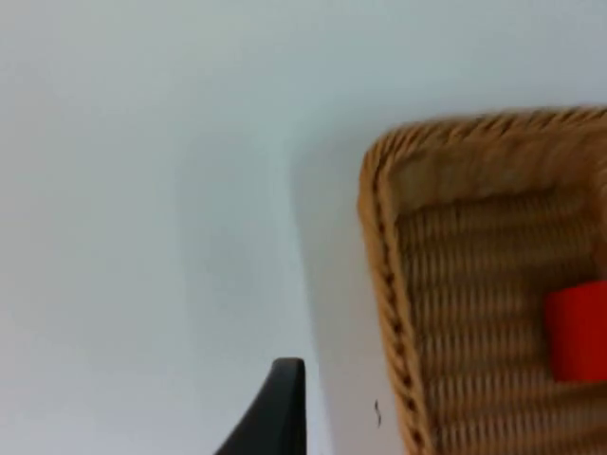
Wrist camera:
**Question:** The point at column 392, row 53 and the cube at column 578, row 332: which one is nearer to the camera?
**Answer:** The cube at column 578, row 332, I think.

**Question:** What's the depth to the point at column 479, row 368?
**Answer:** Depth: 32.9 cm.

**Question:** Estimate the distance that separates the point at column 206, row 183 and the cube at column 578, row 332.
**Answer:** I get 21.9 cm.

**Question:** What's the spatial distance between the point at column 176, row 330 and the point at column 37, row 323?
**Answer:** 7.3 cm or so.

